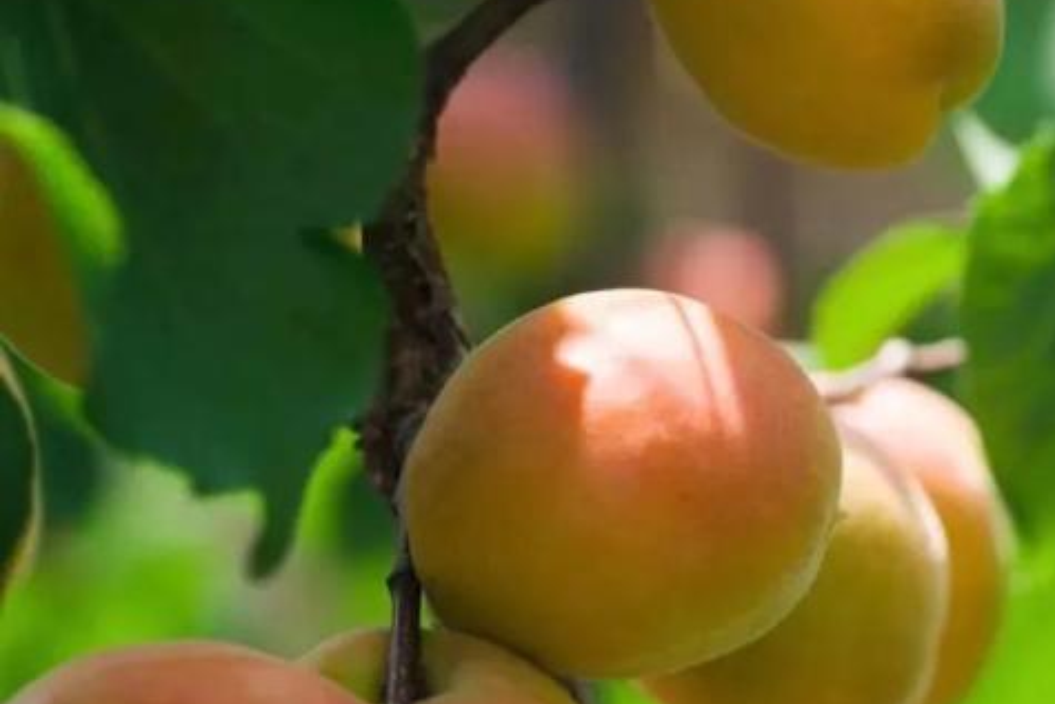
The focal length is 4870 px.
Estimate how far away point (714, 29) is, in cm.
55.5
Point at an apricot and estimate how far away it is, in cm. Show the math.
Pixel: (620, 487)
Opposite edges: (407, 523), (836, 445)
Span in pixels = sqrt((836 - 407)**2 + (523 - 445)**2) = 436 px
True span ~ 4.7 cm
Distance = focal length * true span / span in pixels = 4870 * 4.7 / 436 = 52.5 cm
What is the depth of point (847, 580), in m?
0.586
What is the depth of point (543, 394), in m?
0.519
